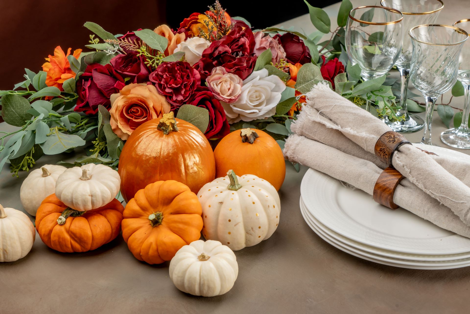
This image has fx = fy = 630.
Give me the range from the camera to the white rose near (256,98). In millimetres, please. 944 mm
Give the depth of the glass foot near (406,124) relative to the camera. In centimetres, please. 103.5 cm
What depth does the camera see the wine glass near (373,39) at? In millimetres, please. 932 mm
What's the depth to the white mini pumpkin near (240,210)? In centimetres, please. 76.5 cm
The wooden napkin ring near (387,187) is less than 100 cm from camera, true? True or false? true
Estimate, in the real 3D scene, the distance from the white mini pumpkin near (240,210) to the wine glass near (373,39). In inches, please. 13.8 in
